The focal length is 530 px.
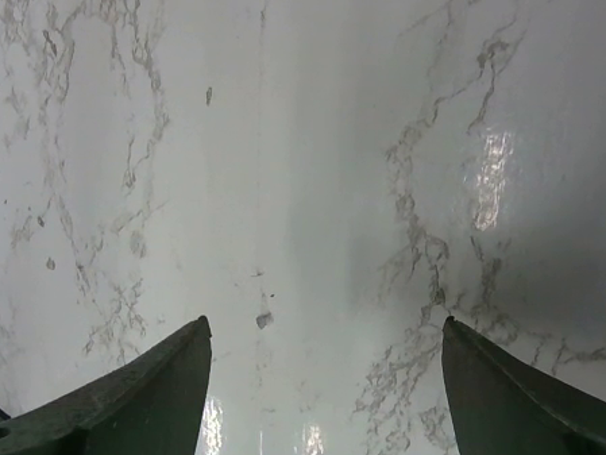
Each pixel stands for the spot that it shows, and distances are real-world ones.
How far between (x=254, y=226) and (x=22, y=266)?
0.696ft

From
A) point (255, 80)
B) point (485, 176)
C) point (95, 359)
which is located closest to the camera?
point (485, 176)

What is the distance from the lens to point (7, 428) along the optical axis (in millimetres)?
79

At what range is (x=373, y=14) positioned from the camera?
15.9 centimetres

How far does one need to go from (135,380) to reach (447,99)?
0.108 meters

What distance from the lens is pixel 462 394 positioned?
0.122m

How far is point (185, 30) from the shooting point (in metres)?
0.211

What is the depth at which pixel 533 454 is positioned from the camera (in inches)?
3.06

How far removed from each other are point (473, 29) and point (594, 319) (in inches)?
3.23

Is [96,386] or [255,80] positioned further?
[255,80]

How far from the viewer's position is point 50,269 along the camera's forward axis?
317mm

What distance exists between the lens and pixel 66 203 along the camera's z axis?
291mm

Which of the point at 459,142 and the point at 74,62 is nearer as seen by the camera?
the point at 459,142

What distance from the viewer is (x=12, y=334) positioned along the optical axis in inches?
14.59

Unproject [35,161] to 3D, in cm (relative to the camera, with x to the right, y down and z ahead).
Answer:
(-15.0, -3.7, 30.7)

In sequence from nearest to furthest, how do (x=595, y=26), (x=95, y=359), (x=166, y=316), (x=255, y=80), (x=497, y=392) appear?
(x=497, y=392) → (x=595, y=26) → (x=255, y=80) → (x=166, y=316) → (x=95, y=359)

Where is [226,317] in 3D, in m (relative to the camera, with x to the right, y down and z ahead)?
(-0.032, 0.038, 0.222)

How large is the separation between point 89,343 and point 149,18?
0.591ft

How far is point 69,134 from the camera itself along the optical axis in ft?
0.915

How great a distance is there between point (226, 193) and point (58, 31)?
0.135 meters

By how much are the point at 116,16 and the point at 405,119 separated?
150mm

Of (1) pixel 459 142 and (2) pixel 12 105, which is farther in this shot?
(2) pixel 12 105

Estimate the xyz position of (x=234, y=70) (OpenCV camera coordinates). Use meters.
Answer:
(-0.025, -0.057, 0.198)
